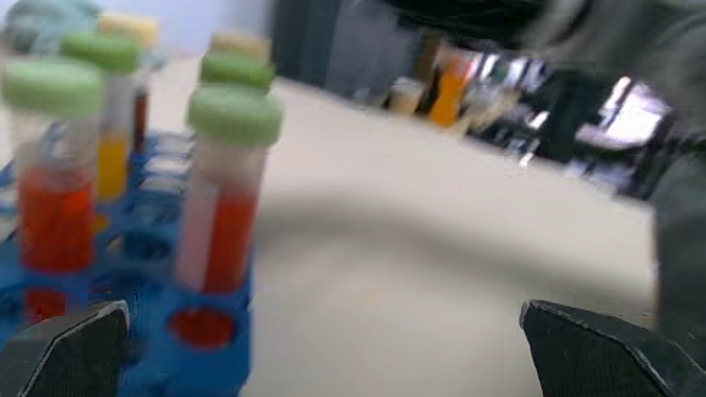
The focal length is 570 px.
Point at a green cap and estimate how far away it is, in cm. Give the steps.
Pixel: (230, 114)
Edges: (190, 109), (282, 122)
Size in pixels = sqrt((282 - 190)^2 + (122 - 109)^2) = 93 px
True size: about 3.3 cm
Depth = focal length * true size / size in pixels = 570 * 3.3 / 93 = 20.2 cm
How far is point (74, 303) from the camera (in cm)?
20.5
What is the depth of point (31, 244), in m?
0.213
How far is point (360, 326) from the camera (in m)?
0.301
